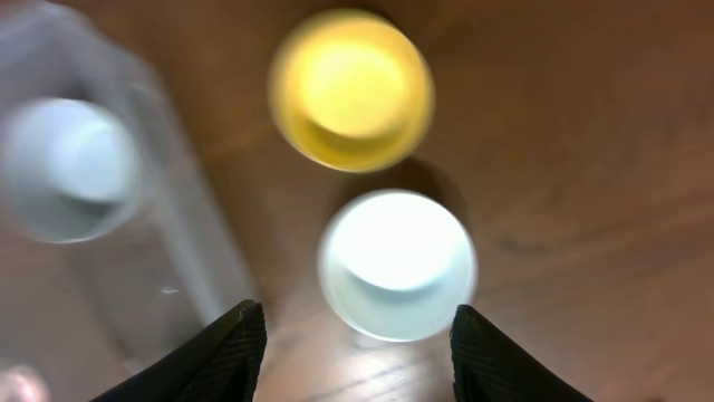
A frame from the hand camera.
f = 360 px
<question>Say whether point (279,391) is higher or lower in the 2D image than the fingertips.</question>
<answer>lower</answer>
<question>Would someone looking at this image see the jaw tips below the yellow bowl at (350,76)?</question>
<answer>yes</answer>
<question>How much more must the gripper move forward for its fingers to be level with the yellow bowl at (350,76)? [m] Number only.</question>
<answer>0.270</answer>
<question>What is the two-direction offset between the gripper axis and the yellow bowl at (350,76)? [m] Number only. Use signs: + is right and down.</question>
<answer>(-0.004, -0.037)</answer>
